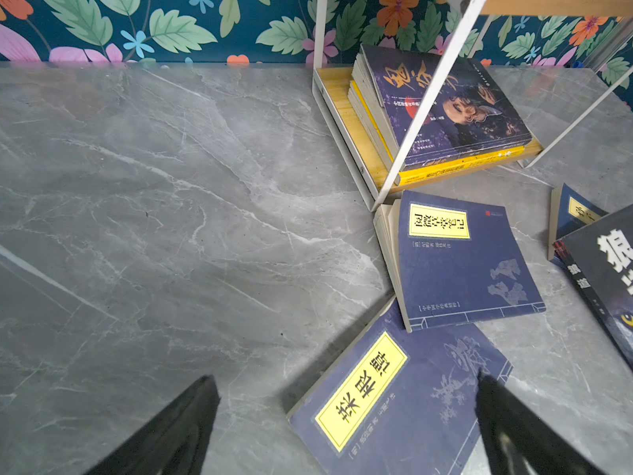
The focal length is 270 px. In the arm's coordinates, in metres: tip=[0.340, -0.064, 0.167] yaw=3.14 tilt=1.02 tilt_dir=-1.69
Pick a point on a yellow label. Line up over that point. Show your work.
Yellow label: at (343, 413)
Where the gripper would land: (313, 405)
Error right in the picture: about 0.025 m
Error up in the picture: about -0.005 m
Picture right, in the arm's axes = (cos(yaw), sin(yaw)) = (cos(3.14), sin(3.14)) = (-1.000, 0.002)
Picture up, in the arm's axes = (-sin(yaw), cos(yaw)) = (-0.002, -1.000)
Move = error right * picture right + error up * picture up = 0.025 * (-1.000, 0.002) + (-0.005) * (-0.002, -1.000) = (-0.025, 0.005) m
Target = tip + move = (0.340, -0.064) + (-0.025, 0.005) = (0.315, -0.059) m
Length of the move = sqrt((-0.025)^2 + 0.005^2) = 0.025 m
Lined up before moving (within 0.02 m)? 0.025 >= 0.02, so no
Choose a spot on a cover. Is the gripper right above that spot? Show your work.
Cover: at (465, 274)
Where the gripper would land: (313, 405)
Error right in the picture: about 0.158 m
Error up in the picture: about 0.114 m
Picture right, in the arm's axes = (cos(yaw), sin(yaw)) = (cos(3.14), sin(3.14)) = (-1.000, 0.002)
Picture up, in the arm's axes = (-sin(yaw), cos(yaw)) = (-0.002, -1.000)
Move = error right * picture right + error up * picture up = 0.158 * (-1.000, 0.002) + 0.114 * (-0.002, -1.000) = (-0.158, -0.114) m
Target = tip + move = (0.340, -0.064) + (-0.158, -0.114) = (0.182, -0.178) m
Length of the move = sqrt((-0.158)^2 + (-0.114)^2) = 0.195 m
Lined up (within 0.02 m)? 0.195 >= 0.02, so no
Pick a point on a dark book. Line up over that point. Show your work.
Dark book: at (626, 274)
Where the gripper would land: (313, 405)
Error right in the picture: about 0.382 m
Error up in the picture: about 0.131 m
Picture right, in the arm's axes = (cos(yaw), sin(yaw)) = (cos(3.14), sin(3.14)) = (-1.000, 0.002)
Picture up, in the arm's axes = (-sin(yaw), cos(yaw)) = (-0.002, -1.000)
Move = error right * picture right + error up * picture up = 0.382 * (-1.000, 0.002) + 0.131 * (-0.002, -1.000) = (-0.382, -0.130) m
Target = tip + move = (0.340, -0.064) + (-0.382, -0.130) = (-0.042, -0.194) m
Length of the move = sqrt((-0.382)^2 + (-0.130)^2) = 0.404 m
Lined up before moving (within 0.02 m)? 0.404 >= 0.02, so no
